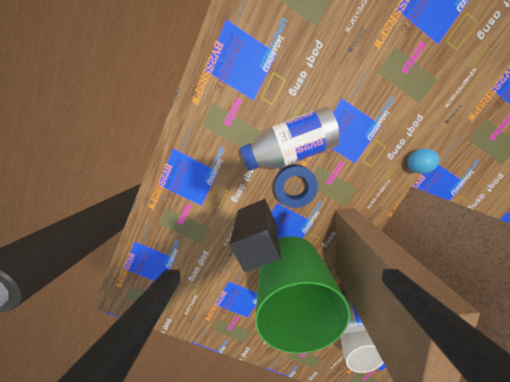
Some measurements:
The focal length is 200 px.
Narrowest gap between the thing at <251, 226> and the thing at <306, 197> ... 0.017 m
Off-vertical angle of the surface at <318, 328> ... 2°
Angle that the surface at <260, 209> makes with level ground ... 90°
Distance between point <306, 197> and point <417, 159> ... 0.140 m
